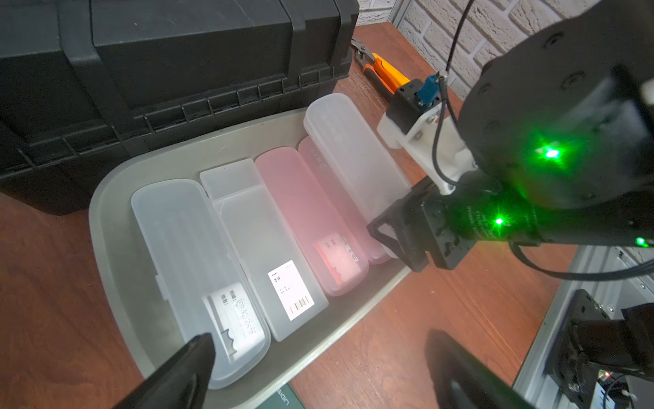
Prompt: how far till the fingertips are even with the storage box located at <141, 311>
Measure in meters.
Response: 0.080 meters

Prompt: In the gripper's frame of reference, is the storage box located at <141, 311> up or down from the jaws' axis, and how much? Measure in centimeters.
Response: down by 7.7 centimeters

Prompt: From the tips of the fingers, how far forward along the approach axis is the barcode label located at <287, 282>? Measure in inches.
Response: 5.6 inches

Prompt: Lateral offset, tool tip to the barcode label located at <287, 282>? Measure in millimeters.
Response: left by 41 millimeters

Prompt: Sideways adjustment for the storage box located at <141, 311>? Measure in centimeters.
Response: left by 15.9 centimeters

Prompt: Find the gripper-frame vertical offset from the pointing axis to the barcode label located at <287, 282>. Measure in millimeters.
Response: down by 103 millimeters

